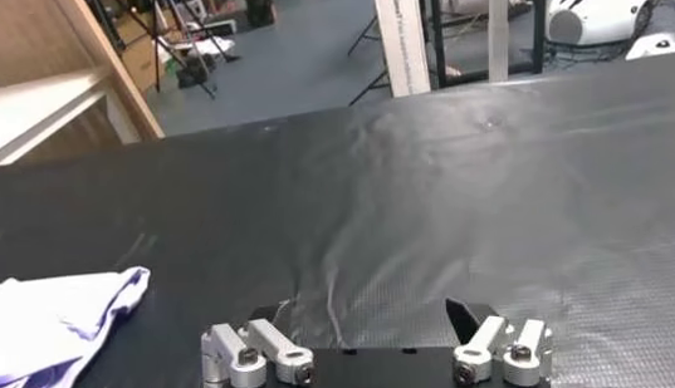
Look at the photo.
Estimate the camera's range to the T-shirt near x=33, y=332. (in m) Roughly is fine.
about 0.34 m
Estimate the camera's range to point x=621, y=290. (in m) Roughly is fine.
about 0.25 m
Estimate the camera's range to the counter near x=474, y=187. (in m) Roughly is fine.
about 0.37 m
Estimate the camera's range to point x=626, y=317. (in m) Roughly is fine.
about 0.24 m
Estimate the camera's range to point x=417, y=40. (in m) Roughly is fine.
about 1.18 m
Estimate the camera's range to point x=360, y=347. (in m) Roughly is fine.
about 0.27 m
